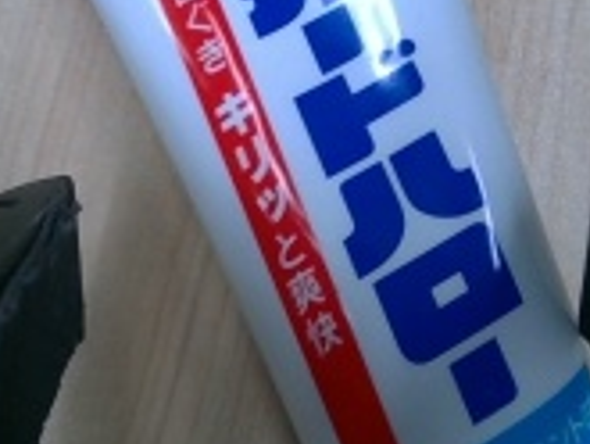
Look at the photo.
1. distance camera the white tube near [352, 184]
10.4 cm
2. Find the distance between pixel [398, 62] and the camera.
10.6 cm
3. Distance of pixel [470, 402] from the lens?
10.8 cm
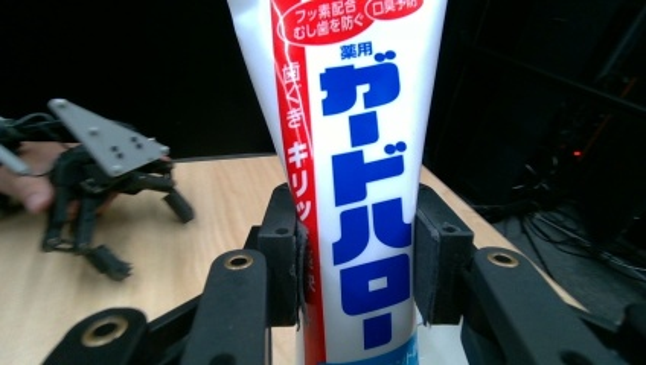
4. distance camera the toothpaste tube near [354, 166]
7.9 cm
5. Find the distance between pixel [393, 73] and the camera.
7.6 cm
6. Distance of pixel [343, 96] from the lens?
7.6 cm
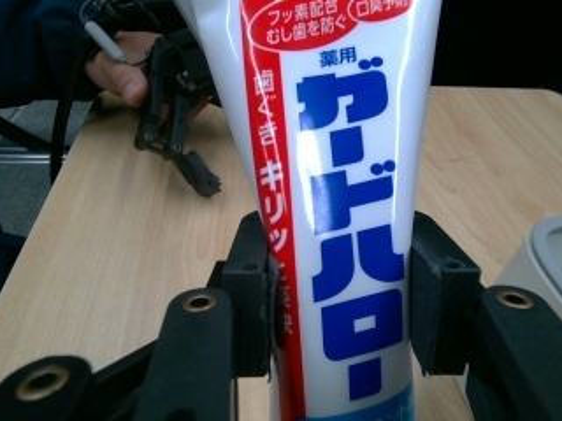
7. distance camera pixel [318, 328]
8.0 cm
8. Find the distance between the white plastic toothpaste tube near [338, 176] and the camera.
7.7 cm
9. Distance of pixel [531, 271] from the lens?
15.1 cm
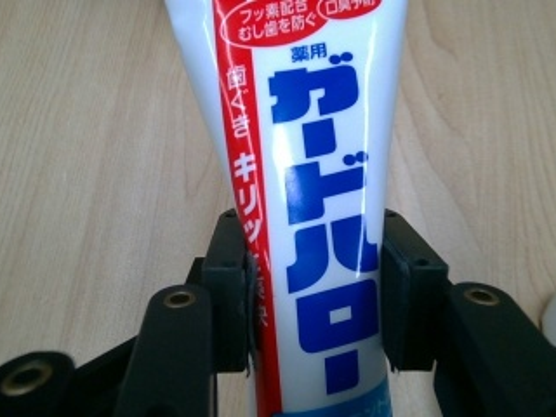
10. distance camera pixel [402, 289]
7.4 cm
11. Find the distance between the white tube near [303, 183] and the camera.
7.7 cm
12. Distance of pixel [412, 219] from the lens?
17.6 cm
